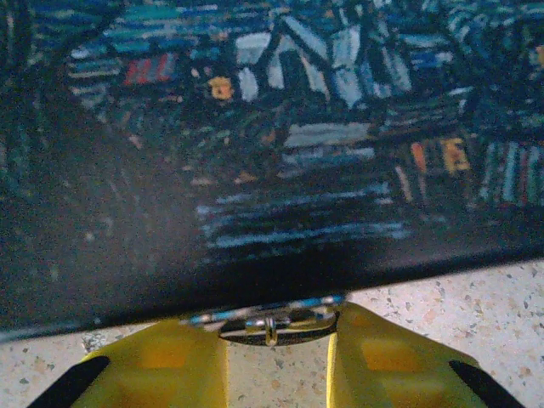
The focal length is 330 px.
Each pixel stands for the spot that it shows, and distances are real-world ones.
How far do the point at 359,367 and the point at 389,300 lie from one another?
6.6 cm

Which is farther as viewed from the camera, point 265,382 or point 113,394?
point 265,382

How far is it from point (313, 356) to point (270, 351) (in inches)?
0.58

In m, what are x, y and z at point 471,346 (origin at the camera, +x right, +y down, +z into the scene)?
(0.071, 0.051, 0.117)

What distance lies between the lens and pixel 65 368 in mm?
109

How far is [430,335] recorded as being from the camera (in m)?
0.12

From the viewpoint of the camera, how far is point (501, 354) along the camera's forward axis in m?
0.12

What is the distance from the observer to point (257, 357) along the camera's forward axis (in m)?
0.11

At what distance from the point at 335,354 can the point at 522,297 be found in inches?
3.80

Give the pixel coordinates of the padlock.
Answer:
(274,321)

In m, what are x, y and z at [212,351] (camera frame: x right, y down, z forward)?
(-0.012, 0.030, 0.066)

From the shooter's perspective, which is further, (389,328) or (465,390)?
(389,328)

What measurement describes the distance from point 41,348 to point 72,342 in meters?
0.01

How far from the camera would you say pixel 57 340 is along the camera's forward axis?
0.11 meters

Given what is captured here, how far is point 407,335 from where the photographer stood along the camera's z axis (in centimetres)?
7.2

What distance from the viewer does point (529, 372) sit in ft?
0.38

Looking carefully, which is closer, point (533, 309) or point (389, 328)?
point (389, 328)

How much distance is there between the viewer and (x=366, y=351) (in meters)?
0.07
